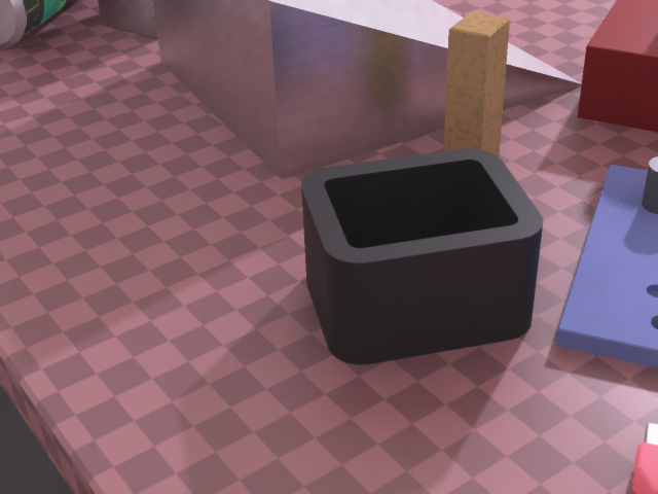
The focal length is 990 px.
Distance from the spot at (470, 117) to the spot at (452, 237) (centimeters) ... 11.4 cm
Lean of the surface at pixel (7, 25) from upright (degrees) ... 0°
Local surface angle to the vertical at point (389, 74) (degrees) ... 0°
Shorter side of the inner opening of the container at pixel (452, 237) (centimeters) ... 4.8 cm
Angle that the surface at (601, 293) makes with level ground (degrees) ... 0°
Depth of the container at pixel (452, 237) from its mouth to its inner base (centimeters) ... 3.8 cm
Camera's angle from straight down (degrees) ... 55°
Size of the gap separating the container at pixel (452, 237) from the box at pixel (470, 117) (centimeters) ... 4.8 cm
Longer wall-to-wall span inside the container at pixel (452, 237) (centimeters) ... 6.3 cm
